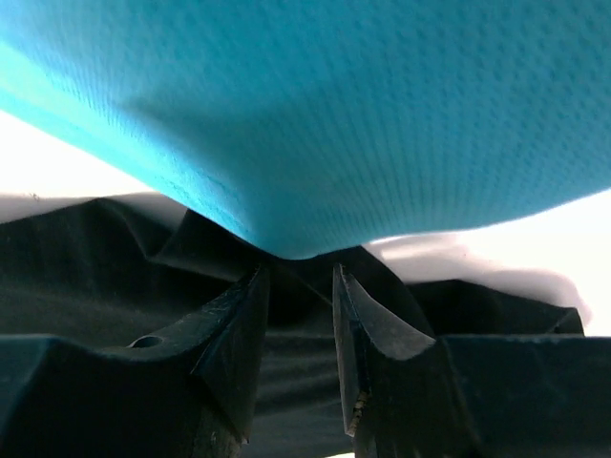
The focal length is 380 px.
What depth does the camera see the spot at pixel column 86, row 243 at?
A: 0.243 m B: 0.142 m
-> B
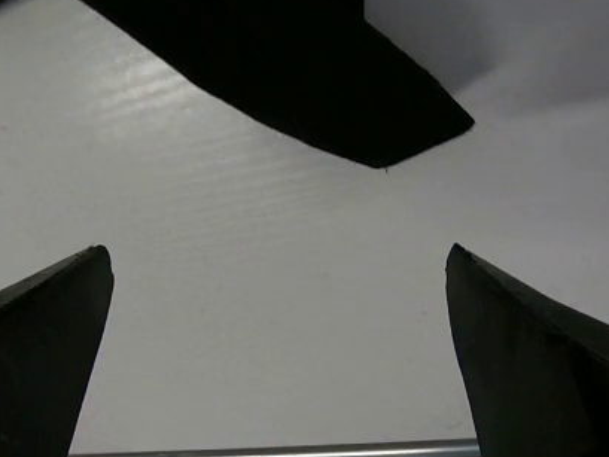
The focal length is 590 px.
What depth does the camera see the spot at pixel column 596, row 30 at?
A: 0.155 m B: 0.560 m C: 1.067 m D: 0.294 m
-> A
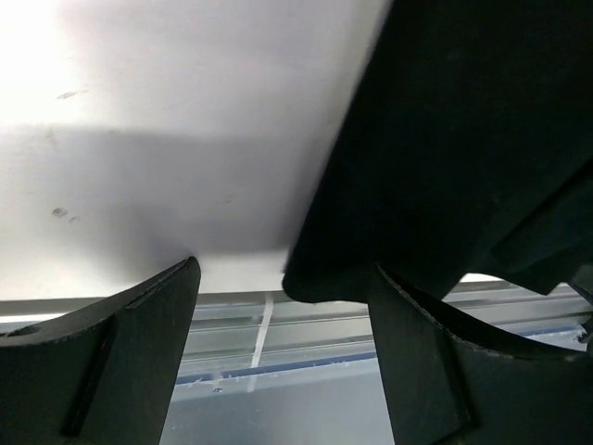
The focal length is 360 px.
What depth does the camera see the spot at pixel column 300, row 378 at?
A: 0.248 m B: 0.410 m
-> A
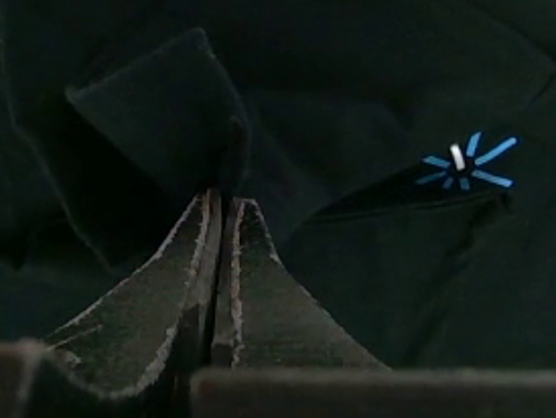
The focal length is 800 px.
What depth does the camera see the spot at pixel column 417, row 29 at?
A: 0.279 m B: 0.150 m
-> A
